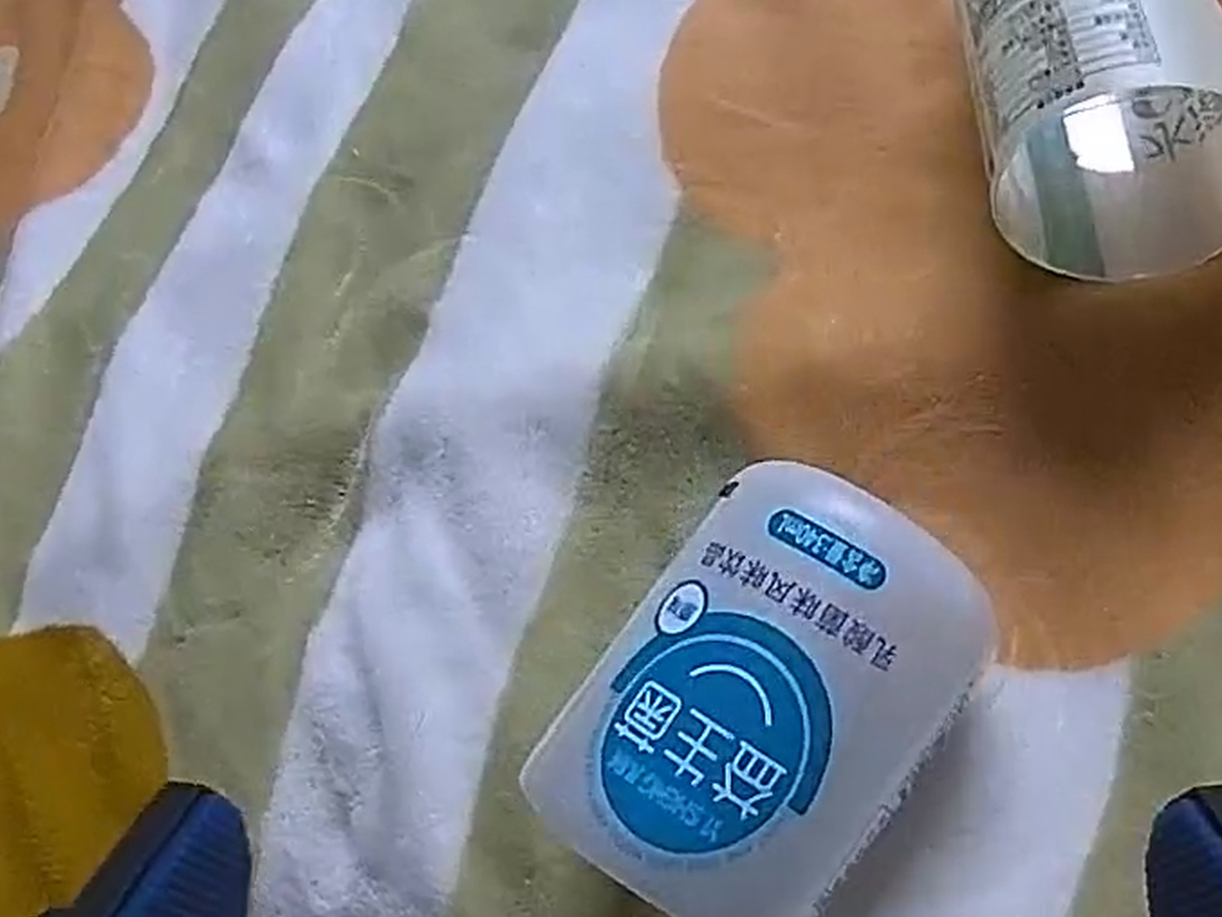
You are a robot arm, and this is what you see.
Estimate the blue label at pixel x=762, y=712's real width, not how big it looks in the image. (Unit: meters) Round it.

Something like 0.04 m.

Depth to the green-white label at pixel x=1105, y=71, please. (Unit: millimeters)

184 mm.

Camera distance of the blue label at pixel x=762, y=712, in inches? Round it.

It's about 7 in away.

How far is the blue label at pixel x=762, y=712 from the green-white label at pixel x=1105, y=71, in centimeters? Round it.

That's roughly 13 cm.

